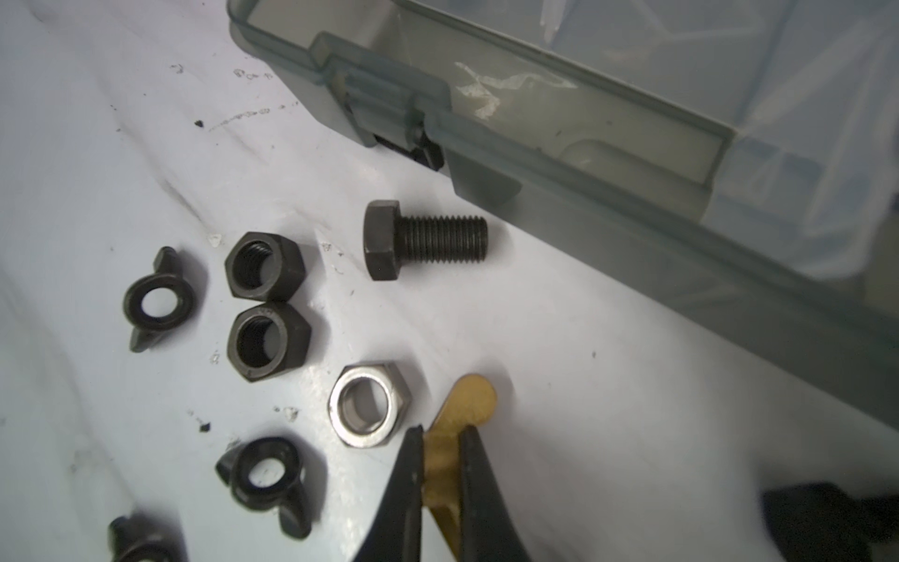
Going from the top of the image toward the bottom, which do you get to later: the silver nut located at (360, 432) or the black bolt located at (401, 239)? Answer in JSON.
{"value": "the silver nut"}
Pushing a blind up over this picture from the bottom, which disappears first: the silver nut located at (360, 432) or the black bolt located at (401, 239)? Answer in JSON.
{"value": "the silver nut"}
